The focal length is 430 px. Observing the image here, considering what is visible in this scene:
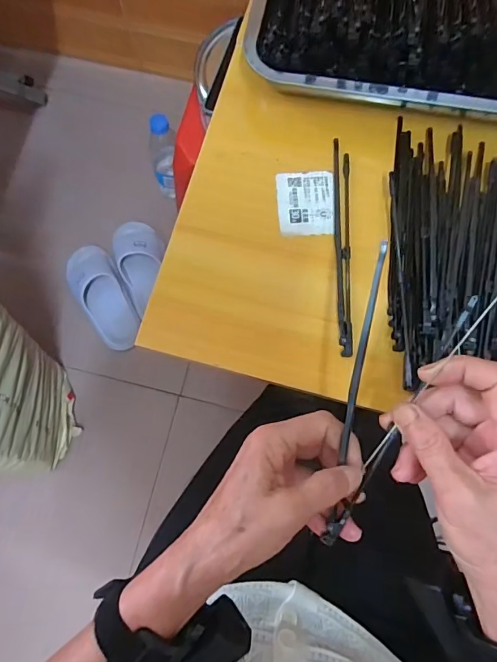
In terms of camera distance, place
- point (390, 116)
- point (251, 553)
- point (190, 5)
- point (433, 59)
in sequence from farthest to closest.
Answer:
point (190, 5)
point (390, 116)
point (433, 59)
point (251, 553)

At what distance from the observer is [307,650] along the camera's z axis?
0.32m

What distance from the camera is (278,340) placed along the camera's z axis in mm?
341

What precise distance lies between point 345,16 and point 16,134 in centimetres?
98.0

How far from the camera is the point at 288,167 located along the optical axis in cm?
37.3

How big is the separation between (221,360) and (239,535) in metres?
0.13

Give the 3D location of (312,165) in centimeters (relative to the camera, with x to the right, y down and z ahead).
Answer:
(5.6, -14.4, 37.3)

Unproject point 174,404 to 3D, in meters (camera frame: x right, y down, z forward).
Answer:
(-0.142, 0.142, 0.827)

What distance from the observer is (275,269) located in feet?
1.16

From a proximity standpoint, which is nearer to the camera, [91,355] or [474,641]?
[474,641]

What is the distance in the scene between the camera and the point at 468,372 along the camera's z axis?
0.23m

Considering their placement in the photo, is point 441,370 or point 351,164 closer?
point 441,370

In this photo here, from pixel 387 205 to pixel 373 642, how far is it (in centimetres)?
36.6

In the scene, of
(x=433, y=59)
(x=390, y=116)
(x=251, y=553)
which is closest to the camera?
(x=251, y=553)

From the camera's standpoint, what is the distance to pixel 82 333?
33.17 inches

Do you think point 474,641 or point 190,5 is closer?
point 474,641

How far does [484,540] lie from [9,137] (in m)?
1.22

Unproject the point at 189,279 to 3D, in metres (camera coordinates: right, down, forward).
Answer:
(-0.048, -0.042, 0.345)

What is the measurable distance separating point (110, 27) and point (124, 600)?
102.2 centimetres

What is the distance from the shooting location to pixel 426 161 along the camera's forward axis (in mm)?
365

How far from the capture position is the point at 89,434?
82.5cm

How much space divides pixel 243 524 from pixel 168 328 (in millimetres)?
158

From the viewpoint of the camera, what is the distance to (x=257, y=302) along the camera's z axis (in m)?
0.35
